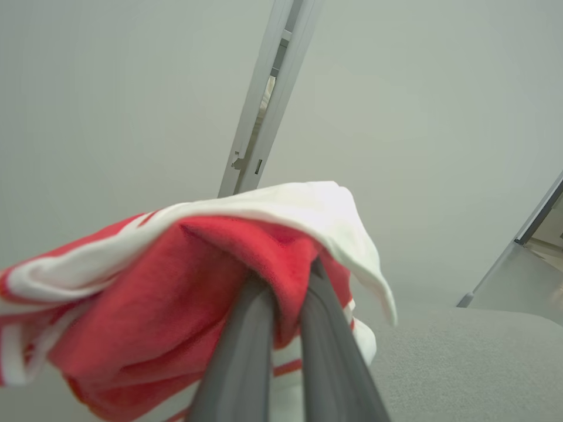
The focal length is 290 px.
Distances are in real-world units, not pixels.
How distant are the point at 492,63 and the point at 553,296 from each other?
2.77m

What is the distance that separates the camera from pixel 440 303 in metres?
1.10

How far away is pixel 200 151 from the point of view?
602 millimetres

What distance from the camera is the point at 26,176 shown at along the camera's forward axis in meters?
0.53

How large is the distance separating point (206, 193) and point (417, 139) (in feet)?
1.75

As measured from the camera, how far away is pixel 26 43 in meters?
0.44

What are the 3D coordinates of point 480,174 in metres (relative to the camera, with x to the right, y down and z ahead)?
(0.577, -0.105, 0.830)

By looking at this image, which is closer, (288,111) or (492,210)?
(288,111)

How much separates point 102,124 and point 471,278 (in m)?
1.24

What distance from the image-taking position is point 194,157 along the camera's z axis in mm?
605

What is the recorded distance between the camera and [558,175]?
2.976 ft

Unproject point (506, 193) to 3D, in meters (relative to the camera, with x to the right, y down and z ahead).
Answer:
(0.705, -0.056, 0.895)

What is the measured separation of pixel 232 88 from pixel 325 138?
0.23 meters

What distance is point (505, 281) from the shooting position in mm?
2318

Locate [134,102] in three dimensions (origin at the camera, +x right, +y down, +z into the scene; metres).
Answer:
(-0.273, -0.203, 0.526)

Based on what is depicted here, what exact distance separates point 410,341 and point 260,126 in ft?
1.62

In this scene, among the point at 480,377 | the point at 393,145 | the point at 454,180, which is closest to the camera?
the point at 480,377

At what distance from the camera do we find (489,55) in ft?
2.15

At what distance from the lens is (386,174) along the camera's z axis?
74.6cm

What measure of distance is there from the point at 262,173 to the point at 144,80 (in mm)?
295

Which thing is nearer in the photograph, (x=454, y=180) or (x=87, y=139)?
(x=87, y=139)

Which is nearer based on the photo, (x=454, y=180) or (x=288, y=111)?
(x=288, y=111)

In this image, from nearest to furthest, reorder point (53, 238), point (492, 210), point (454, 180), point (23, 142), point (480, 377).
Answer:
point (480, 377) < point (23, 142) < point (53, 238) < point (454, 180) < point (492, 210)
